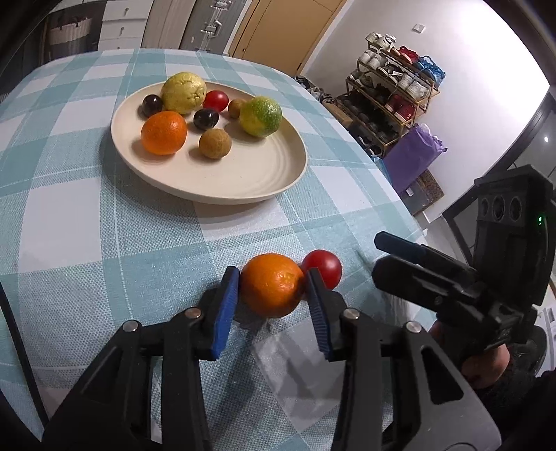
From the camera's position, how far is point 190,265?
131 millimetres

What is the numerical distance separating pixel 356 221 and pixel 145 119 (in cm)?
26.1

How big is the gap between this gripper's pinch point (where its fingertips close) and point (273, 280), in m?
0.02

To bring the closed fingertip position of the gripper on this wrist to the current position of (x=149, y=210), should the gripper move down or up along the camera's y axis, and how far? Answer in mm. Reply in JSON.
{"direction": "up", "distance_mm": 40}

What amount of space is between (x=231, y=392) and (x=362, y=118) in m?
1.80

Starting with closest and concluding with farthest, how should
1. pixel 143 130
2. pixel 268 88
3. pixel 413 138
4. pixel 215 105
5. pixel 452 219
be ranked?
1. pixel 143 130
2. pixel 215 105
3. pixel 268 88
4. pixel 413 138
5. pixel 452 219

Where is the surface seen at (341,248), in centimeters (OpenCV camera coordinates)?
(6.7, 3.0, 20.1)

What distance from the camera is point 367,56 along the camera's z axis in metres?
1.22

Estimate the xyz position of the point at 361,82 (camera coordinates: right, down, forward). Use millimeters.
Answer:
(726, -1105, 1379)

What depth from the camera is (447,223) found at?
168.0cm

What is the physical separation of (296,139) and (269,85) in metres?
0.25

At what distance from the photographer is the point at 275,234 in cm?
17.6

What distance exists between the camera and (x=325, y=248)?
0.627ft

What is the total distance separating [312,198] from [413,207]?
5.133 feet

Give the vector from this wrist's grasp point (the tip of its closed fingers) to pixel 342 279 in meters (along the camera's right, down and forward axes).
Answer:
(0.063, 0.021, 0.049)

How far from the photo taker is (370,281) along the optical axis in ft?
0.63

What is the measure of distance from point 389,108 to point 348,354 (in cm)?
170.2

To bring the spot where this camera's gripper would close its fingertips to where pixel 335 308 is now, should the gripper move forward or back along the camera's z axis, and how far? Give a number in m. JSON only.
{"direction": "back", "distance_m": 0.045}

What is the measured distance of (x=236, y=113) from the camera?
0.768 feet

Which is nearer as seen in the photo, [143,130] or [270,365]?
[270,365]

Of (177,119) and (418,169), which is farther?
(418,169)

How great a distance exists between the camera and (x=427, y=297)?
0.08 metres

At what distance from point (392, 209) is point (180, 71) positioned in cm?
42.8

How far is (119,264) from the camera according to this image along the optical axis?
10.7 centimetres

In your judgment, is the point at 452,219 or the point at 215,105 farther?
the point at 452,219

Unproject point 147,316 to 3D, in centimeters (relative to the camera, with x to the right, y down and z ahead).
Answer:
(-7.3, 5.8, 10.0)

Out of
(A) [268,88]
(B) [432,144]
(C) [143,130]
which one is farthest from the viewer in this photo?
(B) [432,144]
